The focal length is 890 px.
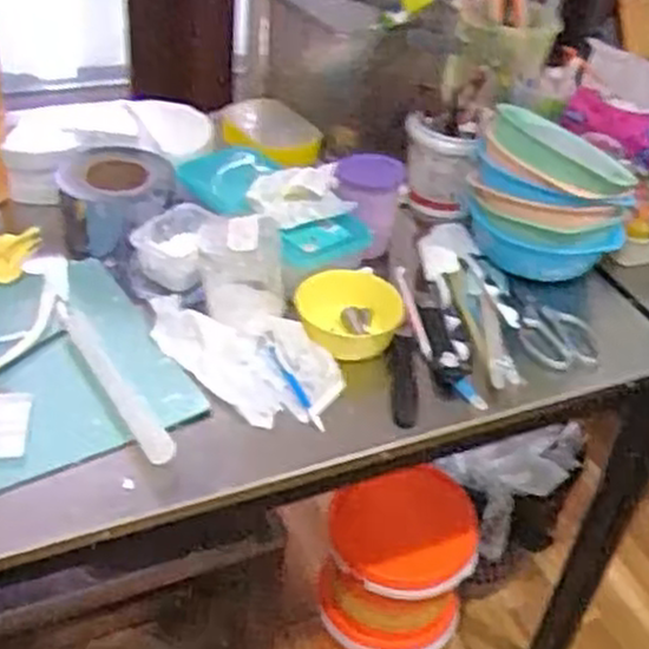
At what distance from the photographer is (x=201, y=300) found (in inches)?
38.43

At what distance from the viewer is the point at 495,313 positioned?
1.012 meters

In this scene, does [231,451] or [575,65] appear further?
[575,65]

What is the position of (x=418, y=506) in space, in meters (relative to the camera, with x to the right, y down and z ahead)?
(0.136, 0.263, 1.289)

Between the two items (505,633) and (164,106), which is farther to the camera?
(505,633)

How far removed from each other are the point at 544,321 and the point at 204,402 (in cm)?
40.8

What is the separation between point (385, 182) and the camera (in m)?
1.038

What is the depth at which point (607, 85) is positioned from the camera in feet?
4.050

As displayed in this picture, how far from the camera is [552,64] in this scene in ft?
3.924

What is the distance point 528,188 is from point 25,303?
0.578 metres

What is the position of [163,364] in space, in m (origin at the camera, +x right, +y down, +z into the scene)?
(-0.163, 0.040, 0.910)

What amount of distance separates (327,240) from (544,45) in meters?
0.474

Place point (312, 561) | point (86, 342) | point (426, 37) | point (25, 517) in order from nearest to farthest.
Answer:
point (25, 517) → point (86, 342) → point (426, 37) → point (312, 561)

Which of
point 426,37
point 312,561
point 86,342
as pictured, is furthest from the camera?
point 312,561

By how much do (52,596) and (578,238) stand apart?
770 millimetres

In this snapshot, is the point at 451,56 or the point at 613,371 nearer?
the point at 613,371

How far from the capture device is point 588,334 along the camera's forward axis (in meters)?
1.031

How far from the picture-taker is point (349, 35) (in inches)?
43.41

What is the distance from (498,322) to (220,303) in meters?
0.314

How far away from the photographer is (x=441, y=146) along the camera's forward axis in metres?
1.103

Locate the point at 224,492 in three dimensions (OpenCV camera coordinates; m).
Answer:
(-0.089, 0.151, 0.805)

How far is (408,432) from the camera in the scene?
882 mm

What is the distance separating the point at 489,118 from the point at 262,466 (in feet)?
1.802
